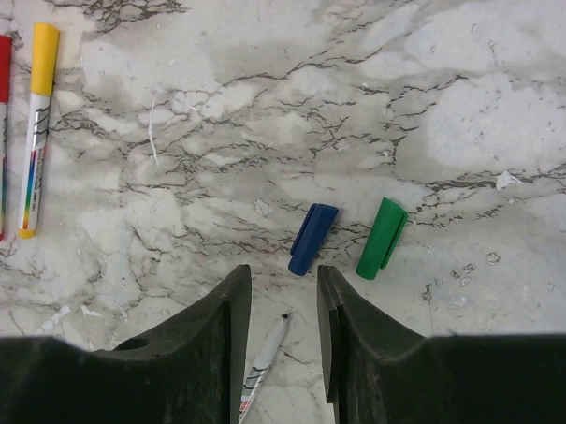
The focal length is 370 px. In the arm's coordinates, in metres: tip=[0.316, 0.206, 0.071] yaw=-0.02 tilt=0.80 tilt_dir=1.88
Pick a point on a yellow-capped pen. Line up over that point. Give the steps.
Yellow-capped pen: at (44, 33)
Spot straight below the gripper: (314, 250)
Error right in the picture ~ -0.166 m
Error up in the picture ~ 0.124 m
Picture right, in the arm's axes = (cos(yaw), sin(yaw)) = (cos(-0.02), sin(-0.02)) = (1.000, -0.020)
Picture up, in the arm's axes = (-sin(yaw), cos(yaw)) = (0.020, 1.000)
Move = error right * picture right + error up * picture up = -0.166 * (1.000, -0.020) + 0.124 * (0.020, 1.000) = (-0.164, 0.127) m
New position = tip + move = (0.316, 0.206) + (-0.164, 0.127) = (0.152, 0.333) m
Length of the move = sqrt((-0.164)**2 + 0.127**2) = 0.207 m
Already lined up (within 0.02 m)? 0.207 >= 0.02, so no
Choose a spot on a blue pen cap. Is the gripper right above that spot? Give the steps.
Blue pen cap: at (321, 215)
Spot straight below the gripper: (314, 250)
Error right in the picture ~ 0.004 m
Error up in the picture ~ 0.018 m
Picture right, in the arm's axes = (cos(yaw), sin(yaw)) = (cos(-0.02), sin(-0.02)) = (1.000, -0.020)
Picture up, in the arm's axes = (-sin(yaw), cos(yaw)) = (0.020, 1.000)
Move = error right * picture right + error up * picture up = 0.004 * (1.000, -0.020) + 0.018 * (0.020, 1.000) = (0.004, 0.018) m
New position = tip + move = (0.316, 0.206) + (0.004, 0.018) = (0.320, 0.224) m
Length of the move = sqrt(0.004**2 + 0.018**2) = 0.018 m
Lined up (within 0.02 m)? 0.018 < 0.02, so yes
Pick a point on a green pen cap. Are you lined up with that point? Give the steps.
Green pen cap: at (391, 217)
Spot straight below the gripper: (314, 250)
Error right in the picture ~ 0.039 m
Error up in the picture ~ 0.019 m
Picture right, in the arm's axes = (cos(yaw), sin(yaw)) = (cos(-0.02), sin(-0.02)) = (1.000, -0.020)
Picture up, in the arm's axes = (-sin(yaw), cos(yaw)) = (0.020, 1.000)
Move = error right * picture right + error up * picture up = 0.039 * (1.000, -0.020) + 0.019 * (0.020, 1.000) = (0.039, 0.018) m
New position = tip + move = (0.316, 0.206) + (0.039, 0.018) = (0.355, 0.224) m
Length of the move = sqrt(0.039**2 + 0.018**2) = 0.043 m
Lined up (within 0.02 m)? 0.043 >= 0.02, so no
